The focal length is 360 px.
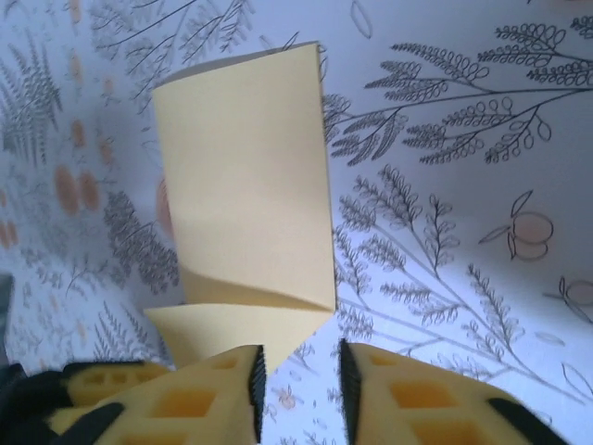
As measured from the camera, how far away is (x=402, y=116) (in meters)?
0.112

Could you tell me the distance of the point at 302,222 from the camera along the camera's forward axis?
14.5 cm

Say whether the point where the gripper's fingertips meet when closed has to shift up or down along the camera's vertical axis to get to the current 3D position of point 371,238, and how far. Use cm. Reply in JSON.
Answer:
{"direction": "up", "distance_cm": 3.0}

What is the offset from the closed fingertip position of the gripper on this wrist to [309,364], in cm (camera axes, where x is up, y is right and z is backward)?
(-2.7, 0.3, -6.6)

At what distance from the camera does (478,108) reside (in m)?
0.099

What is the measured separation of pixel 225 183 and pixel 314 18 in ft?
0.259

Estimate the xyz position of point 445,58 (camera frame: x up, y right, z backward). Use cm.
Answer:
(4.6, 4.1, -10.2)

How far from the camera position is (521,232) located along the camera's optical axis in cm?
9.9

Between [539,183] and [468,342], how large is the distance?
5.3cm

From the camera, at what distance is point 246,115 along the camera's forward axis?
15.1 centimetres

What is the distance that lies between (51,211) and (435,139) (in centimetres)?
32.5

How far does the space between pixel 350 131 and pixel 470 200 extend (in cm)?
4.5

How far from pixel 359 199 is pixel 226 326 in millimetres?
102

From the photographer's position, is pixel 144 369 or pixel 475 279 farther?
pixel 144 369

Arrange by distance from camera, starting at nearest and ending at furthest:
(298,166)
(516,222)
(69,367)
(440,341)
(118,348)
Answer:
(516,222) < (440,341) < (298,166) < (69,367) < (118,348)

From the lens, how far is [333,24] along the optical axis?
12.0 centimetres

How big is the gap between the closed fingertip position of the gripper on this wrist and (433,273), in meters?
0.052

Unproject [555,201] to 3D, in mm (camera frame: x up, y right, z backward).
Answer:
(5, 67, -93)

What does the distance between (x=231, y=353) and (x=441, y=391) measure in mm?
45

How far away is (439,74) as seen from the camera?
4.07 inches

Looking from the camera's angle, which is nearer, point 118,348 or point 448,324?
point 448,324

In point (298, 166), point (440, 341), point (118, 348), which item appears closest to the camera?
point (440, 341)

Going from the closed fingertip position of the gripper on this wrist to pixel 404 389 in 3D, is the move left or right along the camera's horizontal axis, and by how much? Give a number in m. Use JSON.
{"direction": "right", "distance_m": 0.020}

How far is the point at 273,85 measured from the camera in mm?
139

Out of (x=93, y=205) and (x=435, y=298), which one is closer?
(x=435, y=298)

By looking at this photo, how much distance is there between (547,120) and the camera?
0.090 meters

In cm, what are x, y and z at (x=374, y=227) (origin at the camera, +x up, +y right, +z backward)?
(-0.2, 2.6, -12.6)
